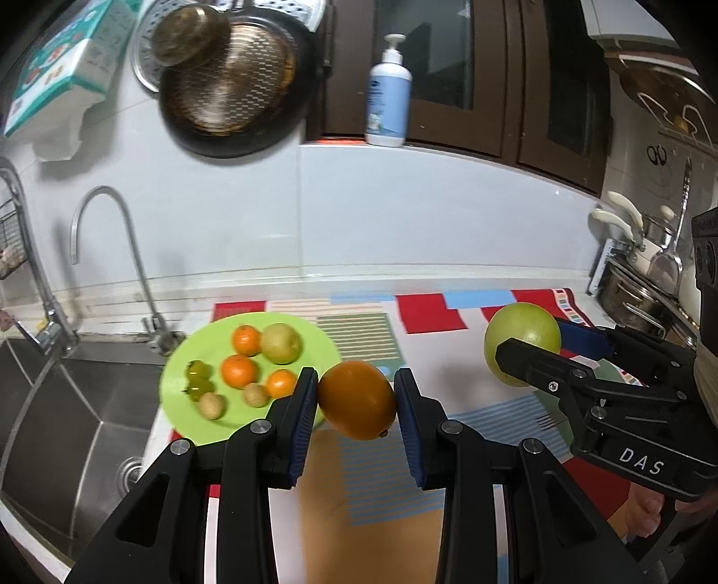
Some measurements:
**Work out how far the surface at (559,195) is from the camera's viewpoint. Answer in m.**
0.411

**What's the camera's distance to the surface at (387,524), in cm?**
17.4

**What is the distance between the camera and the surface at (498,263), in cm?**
47.9

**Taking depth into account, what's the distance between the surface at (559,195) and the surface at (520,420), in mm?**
442

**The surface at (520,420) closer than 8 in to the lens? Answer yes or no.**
no

